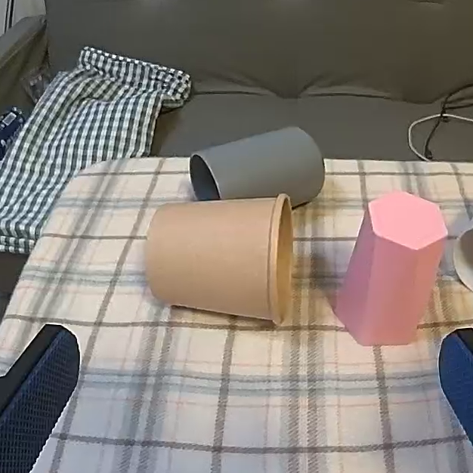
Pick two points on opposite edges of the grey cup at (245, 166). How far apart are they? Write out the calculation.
Real size ~ 11.6 cm
Edges: (189, 166), (324, 166)
Apparent size = 324 - 189 = 135 px
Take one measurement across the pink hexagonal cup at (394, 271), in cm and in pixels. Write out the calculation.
Real size ~ 5.7 cm
Edges: (350, 256), (434, 286)
Apparent size = sqrt((434 - 350)**2 + (286 - 256)**2) = 89 px
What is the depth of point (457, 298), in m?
0.335
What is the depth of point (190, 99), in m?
0.982
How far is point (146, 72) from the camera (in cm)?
96.3
